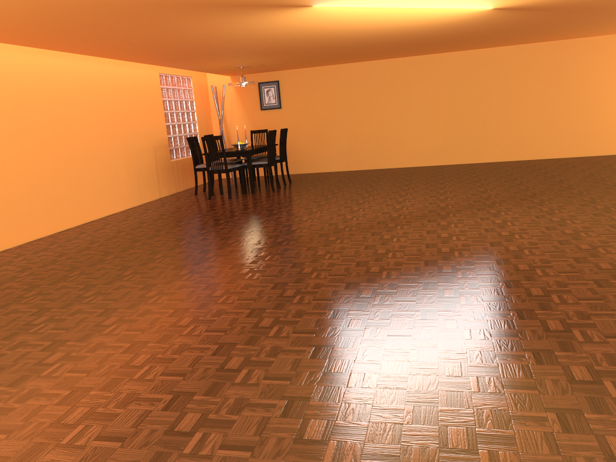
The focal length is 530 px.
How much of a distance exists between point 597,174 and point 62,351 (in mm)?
5957

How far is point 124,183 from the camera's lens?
6.61m

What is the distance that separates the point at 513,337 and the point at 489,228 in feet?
6.58

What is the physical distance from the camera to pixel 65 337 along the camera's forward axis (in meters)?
2.55

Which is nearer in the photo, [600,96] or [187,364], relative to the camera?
[187,364]

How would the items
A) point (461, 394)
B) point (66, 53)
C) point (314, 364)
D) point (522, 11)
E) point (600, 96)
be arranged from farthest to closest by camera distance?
point (600, 96) → point (66, 53) → point (522, 11) → point (314, 364) → point (461, 394)

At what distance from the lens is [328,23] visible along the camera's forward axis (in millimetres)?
4683

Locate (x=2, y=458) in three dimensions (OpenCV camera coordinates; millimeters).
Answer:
(-925, 689, 1613)

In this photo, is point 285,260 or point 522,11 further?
point 522,11

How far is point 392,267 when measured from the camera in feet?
10.6

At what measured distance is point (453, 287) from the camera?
279 centimetres

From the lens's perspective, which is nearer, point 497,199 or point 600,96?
point 497,199

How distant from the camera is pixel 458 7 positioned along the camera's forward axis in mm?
4440

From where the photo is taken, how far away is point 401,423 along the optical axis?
5.30 feet

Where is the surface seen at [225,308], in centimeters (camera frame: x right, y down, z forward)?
(-43, 40, 276)

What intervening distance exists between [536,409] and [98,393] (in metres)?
1.51

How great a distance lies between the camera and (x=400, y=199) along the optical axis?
5.64 m

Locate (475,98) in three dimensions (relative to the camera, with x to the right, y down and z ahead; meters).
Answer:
(2.58, -2.04, 8.21)

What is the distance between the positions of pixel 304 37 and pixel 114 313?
11.9 ft

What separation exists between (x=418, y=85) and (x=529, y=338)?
6857mm

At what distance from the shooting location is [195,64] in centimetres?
683

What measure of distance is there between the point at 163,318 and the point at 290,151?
663 cm

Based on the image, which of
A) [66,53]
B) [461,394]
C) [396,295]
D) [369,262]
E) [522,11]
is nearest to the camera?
[461,394]
